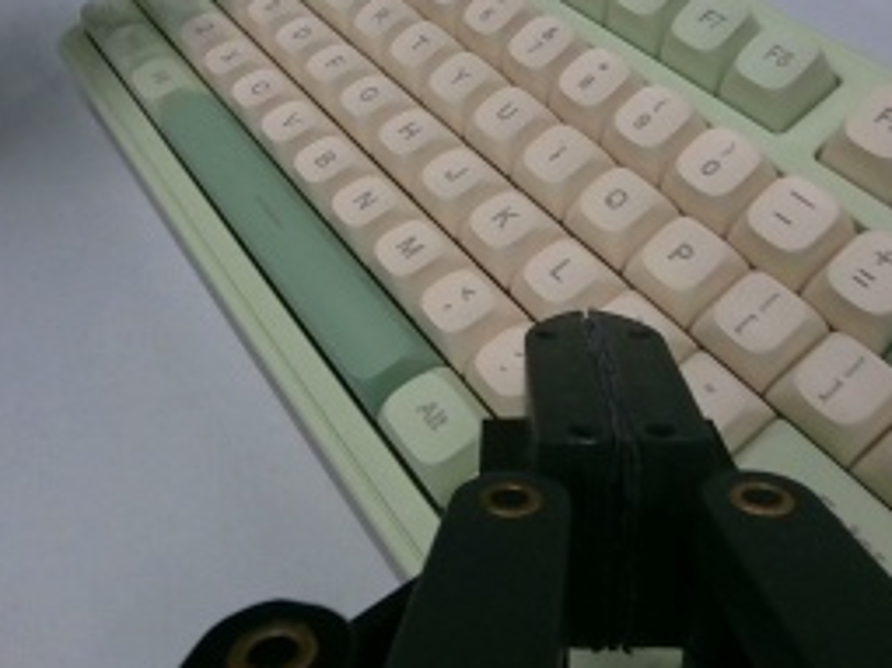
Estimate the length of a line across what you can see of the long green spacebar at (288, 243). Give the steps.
Real size ~ 1.7 cm
Edge pixels: (261, 266), (320, 217)
Size in the image = sqrt((320 - 261)**2 + (266 - 217)**2) = 77 px
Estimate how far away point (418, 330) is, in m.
0.156
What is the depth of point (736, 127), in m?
0.162
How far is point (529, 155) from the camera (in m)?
0.167
